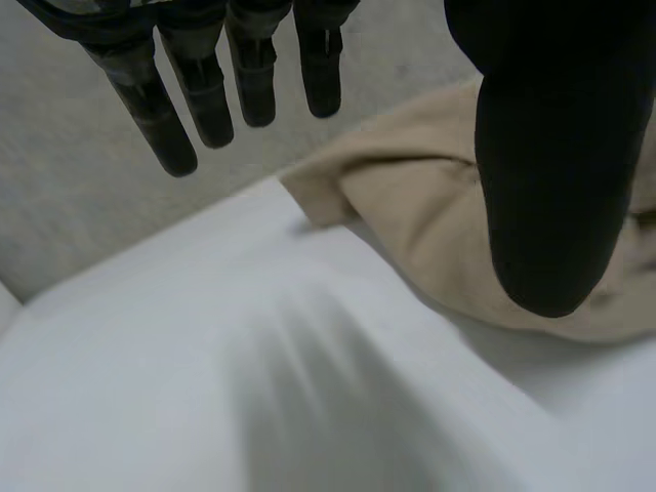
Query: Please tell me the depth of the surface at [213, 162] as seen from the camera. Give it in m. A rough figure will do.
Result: 0.69
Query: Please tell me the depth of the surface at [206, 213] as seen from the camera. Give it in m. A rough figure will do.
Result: 0.68
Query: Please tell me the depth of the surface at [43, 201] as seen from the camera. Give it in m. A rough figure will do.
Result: 0.62
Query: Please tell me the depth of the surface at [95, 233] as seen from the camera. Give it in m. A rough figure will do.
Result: 0.66
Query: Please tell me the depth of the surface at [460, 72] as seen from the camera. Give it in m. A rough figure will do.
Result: 0.80
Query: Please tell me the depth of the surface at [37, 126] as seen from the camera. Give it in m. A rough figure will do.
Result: 0.59
